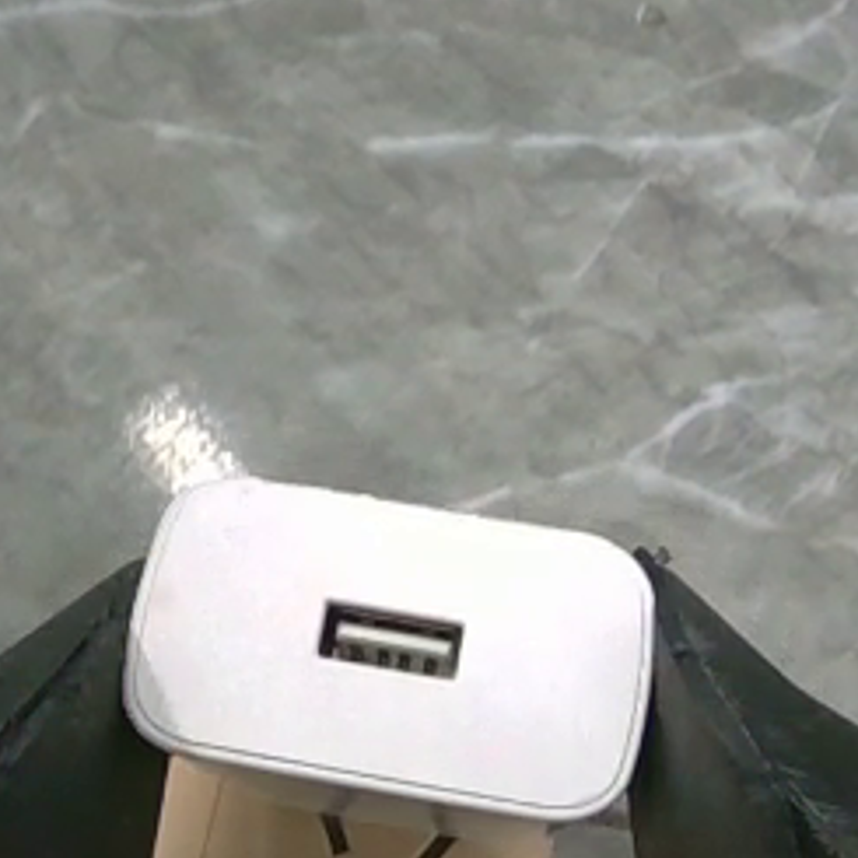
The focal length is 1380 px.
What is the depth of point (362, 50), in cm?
28.7
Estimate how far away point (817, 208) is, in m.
0.273
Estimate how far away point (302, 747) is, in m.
0.120
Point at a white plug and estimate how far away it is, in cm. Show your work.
Pixel: (390, 663)
Endpoints: (133, 620), (645, 705)
Apparent size = √((645 − 133)² + (705 − 620)²) = 519 px
Physical size ≈ 4.6 cm
Depth = focal length × physical size / apparent size = 1380 × 4.6 / 519 = 12.2 cm
